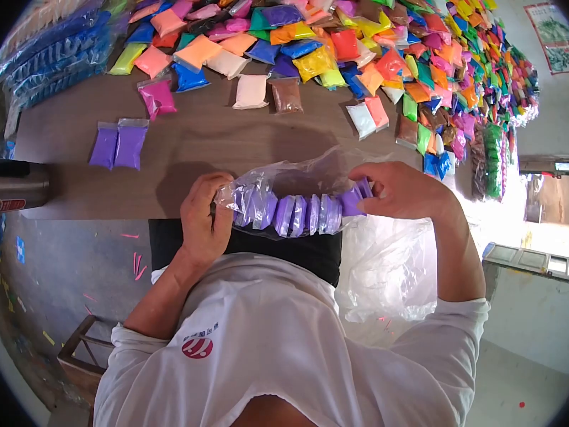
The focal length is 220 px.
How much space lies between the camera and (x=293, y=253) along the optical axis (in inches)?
16.57

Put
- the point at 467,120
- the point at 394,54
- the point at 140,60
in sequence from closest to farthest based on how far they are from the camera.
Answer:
the point at 140,60 < the point at 394,54 < the point at 467,120

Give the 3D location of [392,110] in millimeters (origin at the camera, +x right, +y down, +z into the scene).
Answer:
(232, -223, 393)

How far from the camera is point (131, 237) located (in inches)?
32.14

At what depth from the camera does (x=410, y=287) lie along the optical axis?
0.678 meters

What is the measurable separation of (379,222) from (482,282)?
0.280 metres

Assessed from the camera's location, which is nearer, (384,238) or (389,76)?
(389,76)

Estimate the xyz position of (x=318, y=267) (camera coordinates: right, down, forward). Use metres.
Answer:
(0.069, 0.112, 0.439)

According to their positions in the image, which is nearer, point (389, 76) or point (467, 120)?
point (389, 76)

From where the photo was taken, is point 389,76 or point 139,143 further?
point 389,76

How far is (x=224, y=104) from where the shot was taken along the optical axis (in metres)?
0.300

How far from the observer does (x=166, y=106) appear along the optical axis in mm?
254

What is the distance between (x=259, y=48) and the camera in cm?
28.3

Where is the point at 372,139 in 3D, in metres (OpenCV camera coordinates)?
(0.170, -0.144, 0.383)

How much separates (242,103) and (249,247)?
259mm

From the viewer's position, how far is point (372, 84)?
334mm

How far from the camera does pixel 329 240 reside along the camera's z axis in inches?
18.16

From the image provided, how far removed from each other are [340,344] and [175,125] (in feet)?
1.245

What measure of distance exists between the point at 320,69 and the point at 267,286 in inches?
14.32

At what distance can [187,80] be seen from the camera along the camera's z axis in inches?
10.10

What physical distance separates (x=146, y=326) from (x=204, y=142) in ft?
1.012

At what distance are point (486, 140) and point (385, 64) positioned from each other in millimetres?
540

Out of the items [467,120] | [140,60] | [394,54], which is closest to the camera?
[140,60]
